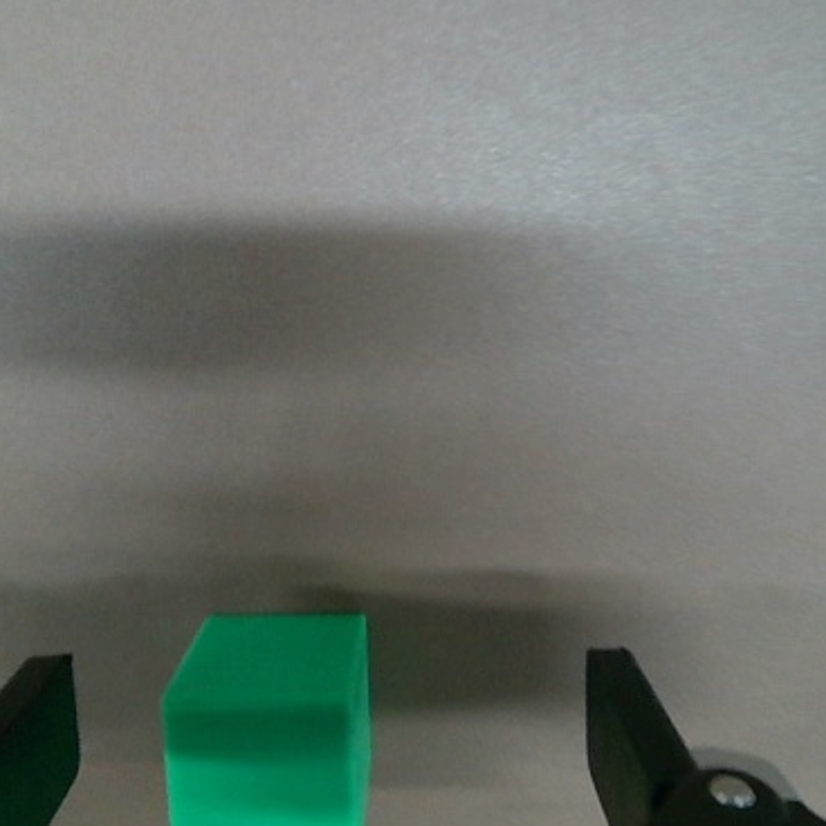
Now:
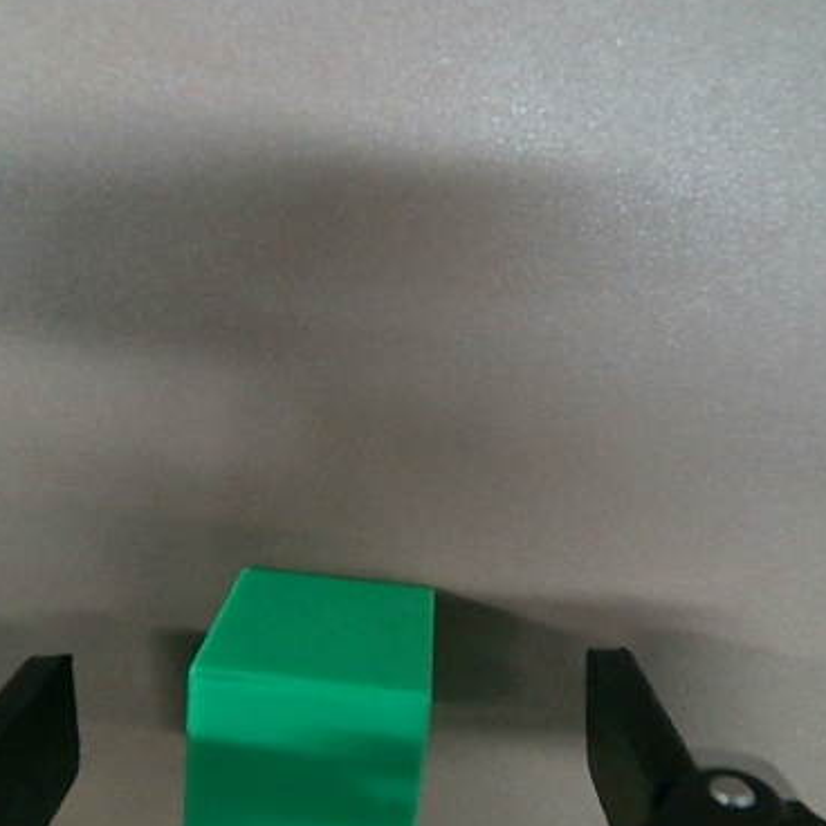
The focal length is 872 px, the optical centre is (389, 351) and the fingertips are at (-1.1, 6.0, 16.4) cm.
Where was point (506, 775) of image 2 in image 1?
[505, 742]
